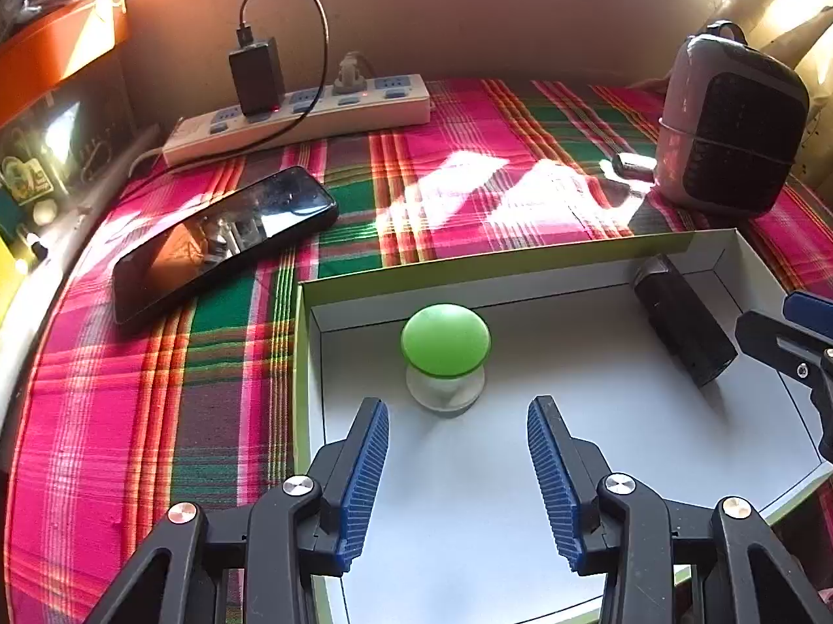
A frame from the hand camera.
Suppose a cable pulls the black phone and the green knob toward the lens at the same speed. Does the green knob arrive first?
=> yes
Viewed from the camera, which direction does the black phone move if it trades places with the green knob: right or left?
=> right
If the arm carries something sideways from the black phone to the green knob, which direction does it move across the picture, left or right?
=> right
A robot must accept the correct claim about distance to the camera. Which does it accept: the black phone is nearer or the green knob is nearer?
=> the green knob is nearer
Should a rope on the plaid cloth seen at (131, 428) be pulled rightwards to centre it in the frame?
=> yes
